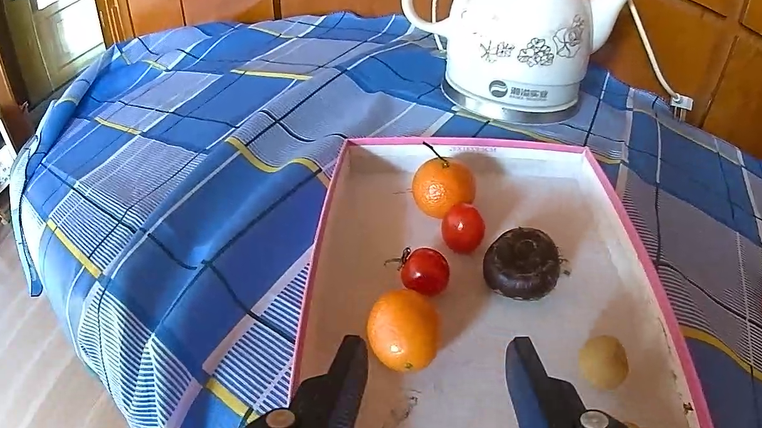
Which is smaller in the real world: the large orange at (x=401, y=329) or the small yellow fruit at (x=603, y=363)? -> the small yellow fruit
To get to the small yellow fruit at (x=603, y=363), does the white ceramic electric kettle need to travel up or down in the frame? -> down
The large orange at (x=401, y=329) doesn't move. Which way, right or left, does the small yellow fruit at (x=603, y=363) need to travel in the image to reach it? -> left
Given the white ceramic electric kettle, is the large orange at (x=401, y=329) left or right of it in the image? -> left
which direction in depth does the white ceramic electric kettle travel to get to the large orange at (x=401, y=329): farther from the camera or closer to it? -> closer
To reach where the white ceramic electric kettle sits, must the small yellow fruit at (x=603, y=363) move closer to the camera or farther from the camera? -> farther
